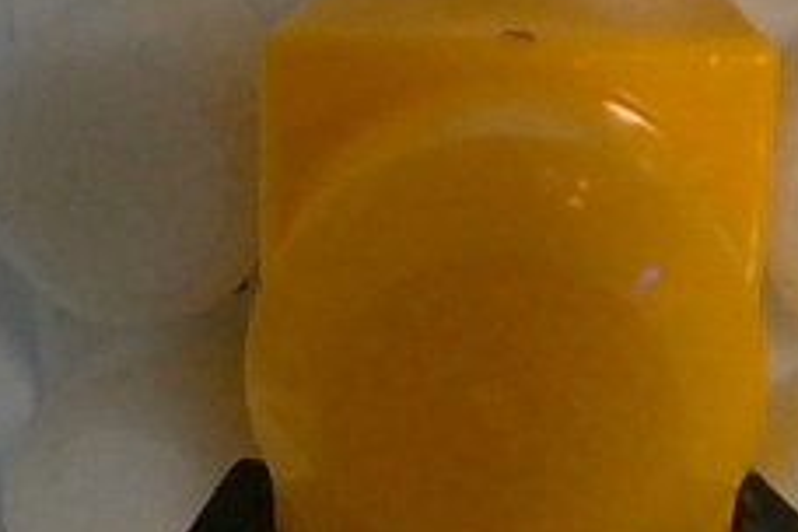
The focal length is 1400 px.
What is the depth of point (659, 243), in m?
0.075
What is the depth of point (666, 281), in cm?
7.5
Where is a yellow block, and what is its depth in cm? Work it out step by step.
Position in the image: (509, 376)
Edge pixels: (283, 502), (727, 518)
Size in the image = √((727 - 283)² + (518 - 502)²) = 444 px
Actual size ≈ 2.5 cm
Depth = focal length · actual size / size in the image = 1400 · 2.5 / 444 = 7.9 cm
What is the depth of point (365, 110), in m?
0.086
